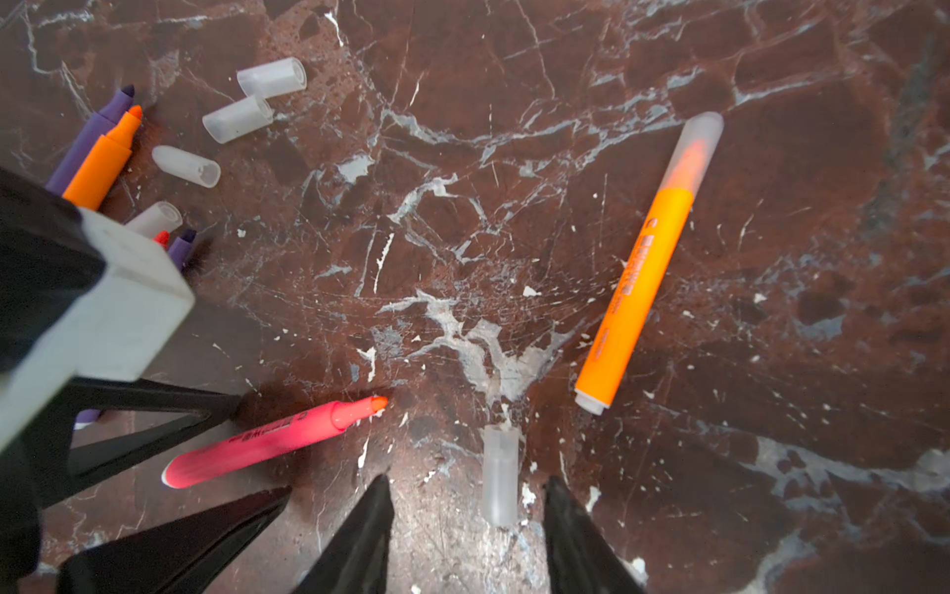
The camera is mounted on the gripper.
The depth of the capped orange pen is 144 millimetres.
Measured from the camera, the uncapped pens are 213 millimetres away.
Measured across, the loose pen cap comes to 17 millimetres.
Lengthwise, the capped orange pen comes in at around 136 millimetres.
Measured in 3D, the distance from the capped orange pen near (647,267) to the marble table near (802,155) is 90 millimetres.
